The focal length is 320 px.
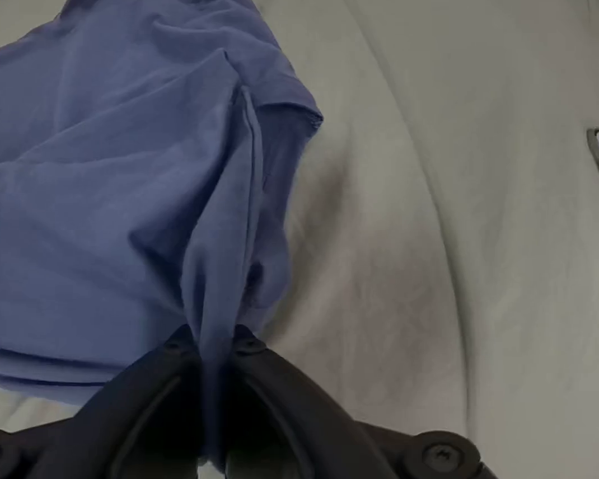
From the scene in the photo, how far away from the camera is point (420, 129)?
161mm

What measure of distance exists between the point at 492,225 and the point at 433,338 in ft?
0.205

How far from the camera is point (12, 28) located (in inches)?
9.14

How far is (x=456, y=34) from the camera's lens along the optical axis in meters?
0.191

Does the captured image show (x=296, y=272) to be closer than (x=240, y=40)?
Yes

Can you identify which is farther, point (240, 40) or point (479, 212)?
point (240, 40)

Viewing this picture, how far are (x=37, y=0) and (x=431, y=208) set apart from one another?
1.887ft

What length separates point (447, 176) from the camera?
0.151 m

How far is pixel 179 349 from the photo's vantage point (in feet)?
0.286

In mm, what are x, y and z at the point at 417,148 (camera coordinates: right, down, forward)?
(63, -45, 157)

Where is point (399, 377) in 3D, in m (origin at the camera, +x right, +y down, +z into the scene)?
(0.043, 0.056, 0.121)

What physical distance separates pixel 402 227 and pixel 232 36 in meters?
0.151

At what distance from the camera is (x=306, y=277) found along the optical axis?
0.449 feet

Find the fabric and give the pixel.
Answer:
[74,171]

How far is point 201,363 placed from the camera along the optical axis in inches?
3.49

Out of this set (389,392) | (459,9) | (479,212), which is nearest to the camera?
(389,392)

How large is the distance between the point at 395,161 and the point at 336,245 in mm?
54

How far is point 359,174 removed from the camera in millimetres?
151
